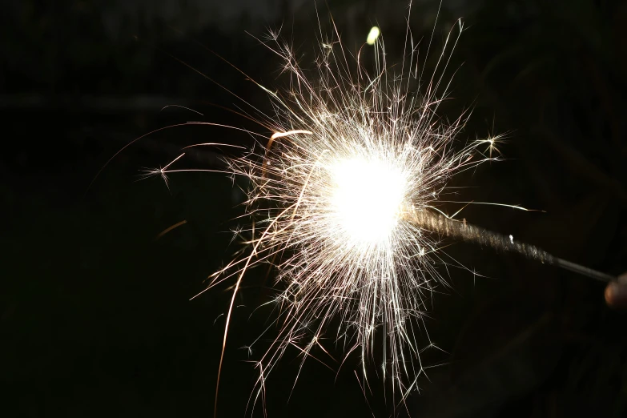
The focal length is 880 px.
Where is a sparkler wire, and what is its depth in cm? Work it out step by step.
Pixel: (496, 242)
Edges: (406, 213), (614, 279)
Size in pixels = sqrt((614 - 406)^2 + (279 - 213)^2) = 218 px
Physical size: about 9.0 cm
Depth = focal length * physical size / size in pixels = 880 * 9.0 / 218 = 36.3 cm
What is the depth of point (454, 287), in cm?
52.2
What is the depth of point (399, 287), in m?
0.45
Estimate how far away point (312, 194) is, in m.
0.45
